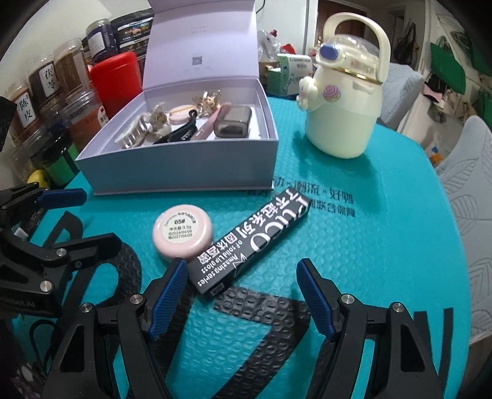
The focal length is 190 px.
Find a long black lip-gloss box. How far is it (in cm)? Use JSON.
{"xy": [212, 272], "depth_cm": 11.9}
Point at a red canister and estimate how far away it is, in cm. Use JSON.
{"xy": [117, 78], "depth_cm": 21.5}
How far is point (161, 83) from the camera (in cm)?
27.1
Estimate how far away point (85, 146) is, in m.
0.225
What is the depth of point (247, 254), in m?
0.126
